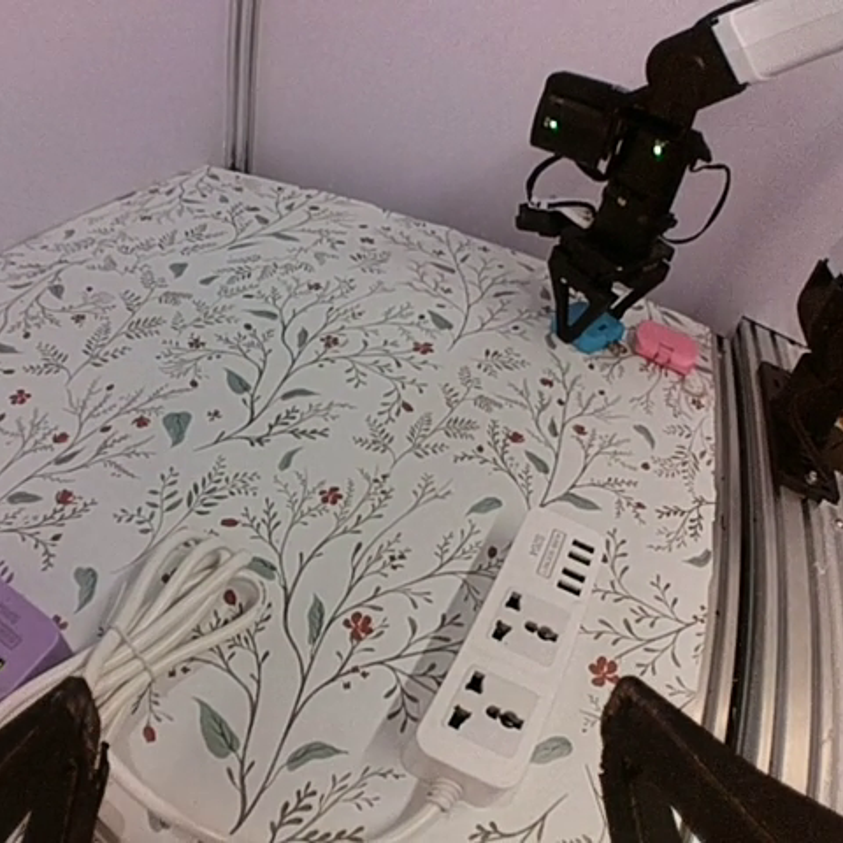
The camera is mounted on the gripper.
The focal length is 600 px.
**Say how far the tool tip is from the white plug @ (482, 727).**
6.3 inches

